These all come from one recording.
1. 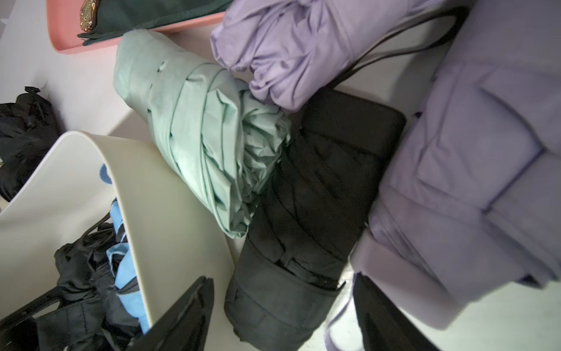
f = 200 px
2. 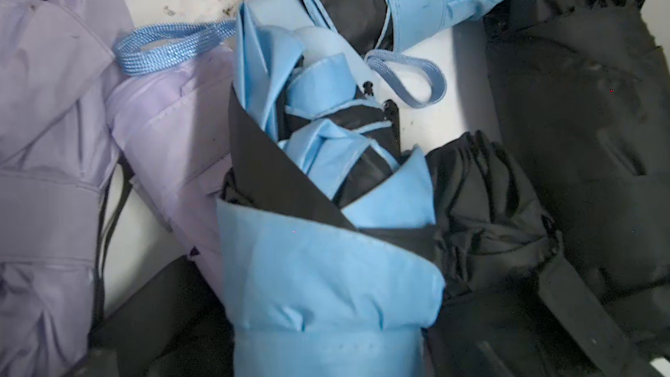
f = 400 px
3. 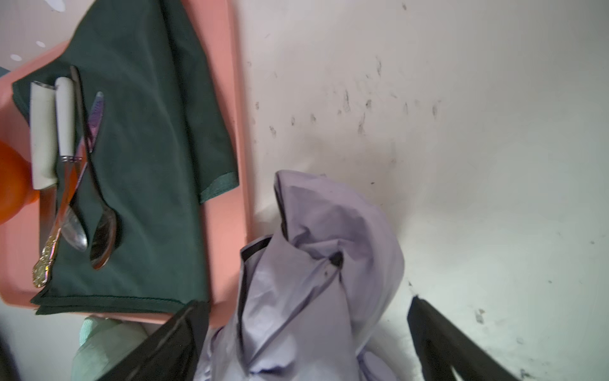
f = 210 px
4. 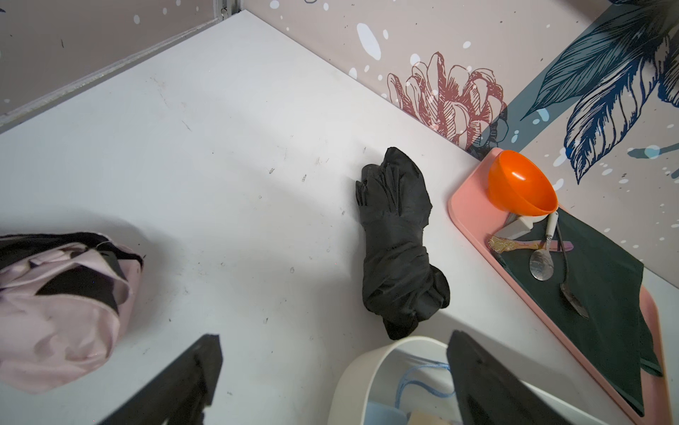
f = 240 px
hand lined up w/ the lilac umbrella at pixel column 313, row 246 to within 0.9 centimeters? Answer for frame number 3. no
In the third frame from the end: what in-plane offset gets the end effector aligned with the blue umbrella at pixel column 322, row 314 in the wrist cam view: 0.7 centimeters to the right, 1.1 centimeters up
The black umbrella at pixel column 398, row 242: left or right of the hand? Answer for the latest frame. right
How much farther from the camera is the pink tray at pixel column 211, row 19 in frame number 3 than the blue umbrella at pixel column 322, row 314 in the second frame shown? 8.4 centimeters
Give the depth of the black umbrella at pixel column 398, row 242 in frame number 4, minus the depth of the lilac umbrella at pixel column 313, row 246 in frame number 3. 14.0 centimeters
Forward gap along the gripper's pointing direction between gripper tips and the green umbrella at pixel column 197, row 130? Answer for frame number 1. 4.1 centimeters
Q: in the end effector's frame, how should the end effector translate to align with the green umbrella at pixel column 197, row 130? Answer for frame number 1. 4.6 centimeters to the left, 6.0 centimeters up
